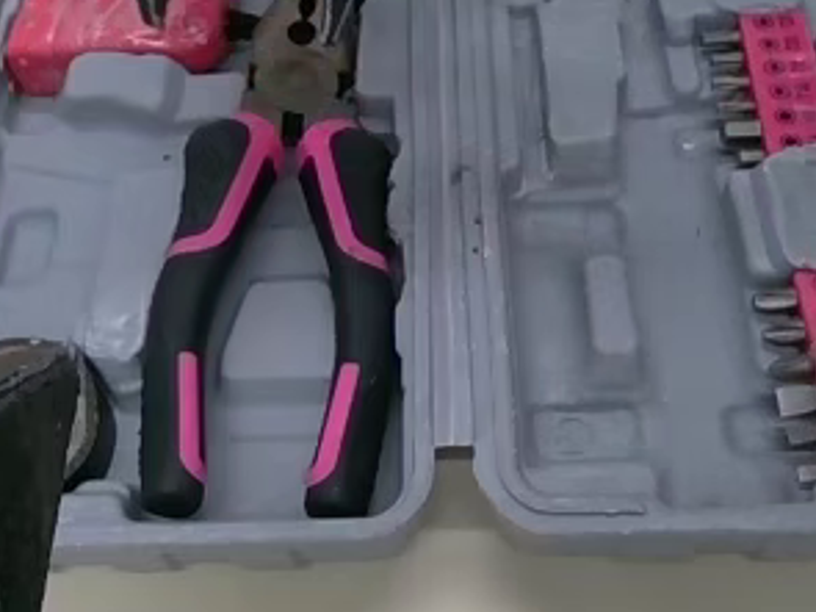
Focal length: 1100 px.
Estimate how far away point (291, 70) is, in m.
0.27
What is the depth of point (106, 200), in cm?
26.1
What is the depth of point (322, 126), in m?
0.26
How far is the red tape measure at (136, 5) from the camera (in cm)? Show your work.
Actual size ≈ 5.7 cm
Opposite edges: (20, 5), (230, 5)
Size in the image = 230 - 20 = 210 px
Distance = focal length × actual size / size in the image = 1100 × 5.7 / 210 = 29.9 cm
